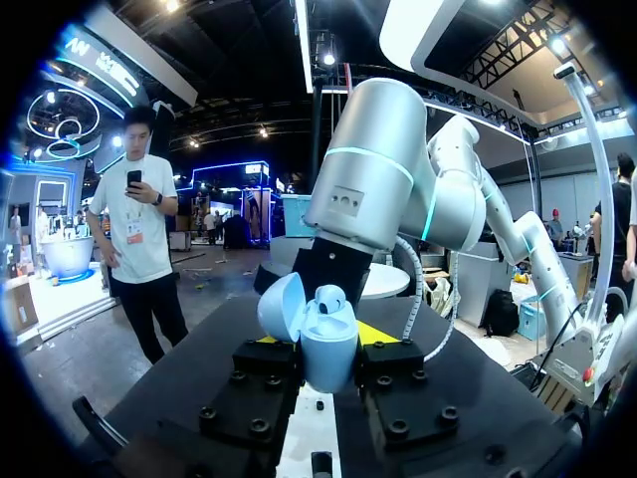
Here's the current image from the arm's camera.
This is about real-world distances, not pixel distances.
need distance pixel (329, 290) to pixel (198, 138)
718cm

Pixel (181, 159) from pixel (446, 254), distance?
784cm

From where the camera stands, is pixel (329, 290) or pixel (320, 416) closer?
Pixel (329, 290)

What is the distance between pixel (451, 386) and pixel (205, 334), measured point to point?
53cm

Find the depth of pixel (205, 334).
41cm

Pixel (198, 138) is further than pixel (451, 386) by how much?
479cm

